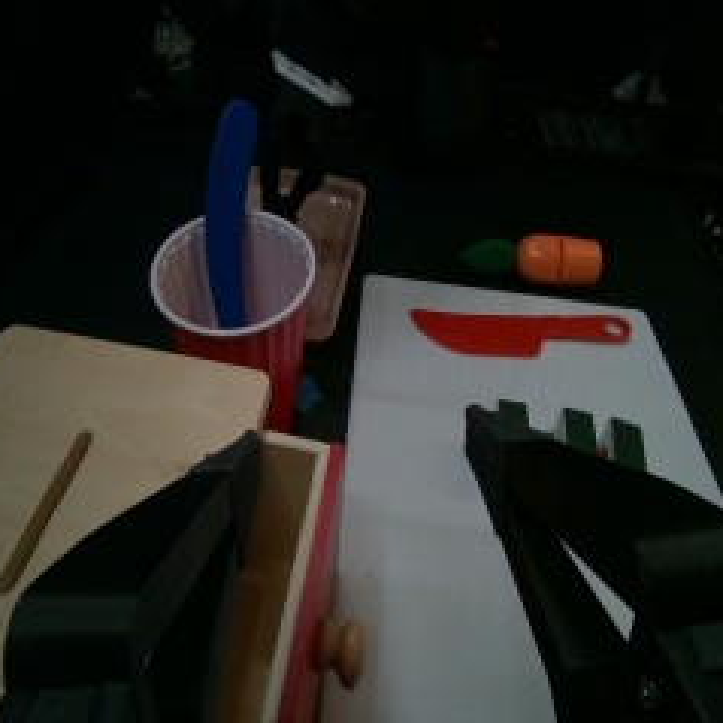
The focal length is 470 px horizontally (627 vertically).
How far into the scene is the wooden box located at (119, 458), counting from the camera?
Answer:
197 mm
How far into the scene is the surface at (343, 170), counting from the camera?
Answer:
554 mm
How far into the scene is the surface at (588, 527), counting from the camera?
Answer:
87 mm
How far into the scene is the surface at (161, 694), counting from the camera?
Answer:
97 mm
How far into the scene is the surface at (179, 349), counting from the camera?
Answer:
260 mm
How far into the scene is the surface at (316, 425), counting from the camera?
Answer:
344 mm
